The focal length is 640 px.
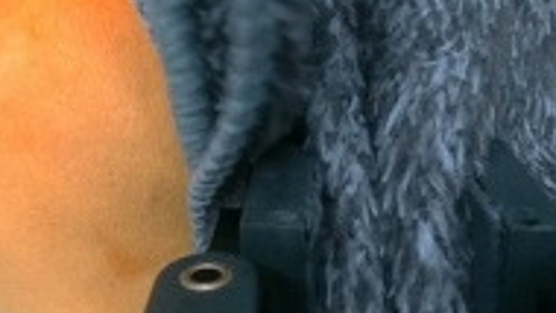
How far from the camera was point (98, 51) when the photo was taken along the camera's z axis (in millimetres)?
99

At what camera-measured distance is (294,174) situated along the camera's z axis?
0.278 ft

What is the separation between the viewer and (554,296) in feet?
0.239

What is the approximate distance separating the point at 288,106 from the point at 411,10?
2.2 cm

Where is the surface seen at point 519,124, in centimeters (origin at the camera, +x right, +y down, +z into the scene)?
(4.3, -0.6, 11.0)

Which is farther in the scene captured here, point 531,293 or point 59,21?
point 59,21

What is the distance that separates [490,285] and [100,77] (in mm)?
64

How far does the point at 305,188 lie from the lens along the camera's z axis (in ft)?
0.266

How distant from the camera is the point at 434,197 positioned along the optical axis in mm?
83

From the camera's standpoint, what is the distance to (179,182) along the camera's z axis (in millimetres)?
104

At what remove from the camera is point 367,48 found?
0.298ft

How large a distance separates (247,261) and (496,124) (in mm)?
48

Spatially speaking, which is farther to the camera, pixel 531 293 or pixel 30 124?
pixel 30 124

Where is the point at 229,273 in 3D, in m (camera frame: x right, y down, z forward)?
(-0.005, 0.013, 0.073)

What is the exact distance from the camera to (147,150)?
101mm

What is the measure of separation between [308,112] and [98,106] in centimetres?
3.3

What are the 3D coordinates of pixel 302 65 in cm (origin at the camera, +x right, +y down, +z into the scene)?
(0.4, -1.3, 8.8)

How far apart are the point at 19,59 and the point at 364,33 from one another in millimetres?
53

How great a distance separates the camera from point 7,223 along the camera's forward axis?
4.00 inches

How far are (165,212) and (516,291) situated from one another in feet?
0.184
